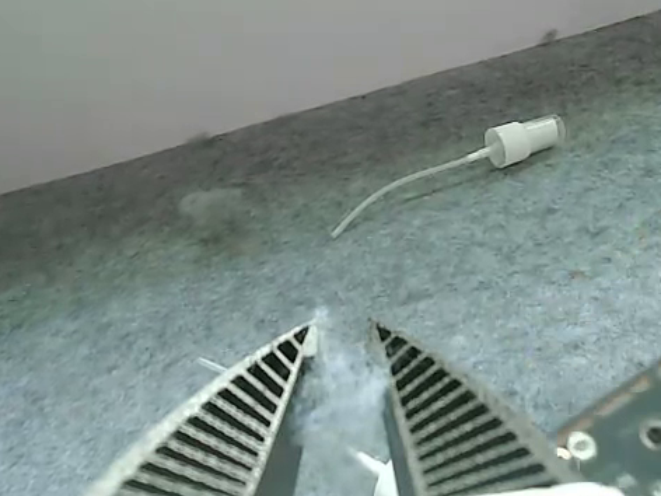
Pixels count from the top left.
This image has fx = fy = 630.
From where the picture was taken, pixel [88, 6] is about 40.3 cm away.
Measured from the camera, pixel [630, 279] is 27.1 cm away.
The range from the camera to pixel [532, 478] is 8.8 cm.
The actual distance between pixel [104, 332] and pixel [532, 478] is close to 27.6 cm.
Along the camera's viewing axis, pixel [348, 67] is 45.5 cm out.
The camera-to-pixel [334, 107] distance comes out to 46.0 cm.
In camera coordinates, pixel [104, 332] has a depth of 32.4 cm.
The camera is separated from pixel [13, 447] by 27.9 cm.
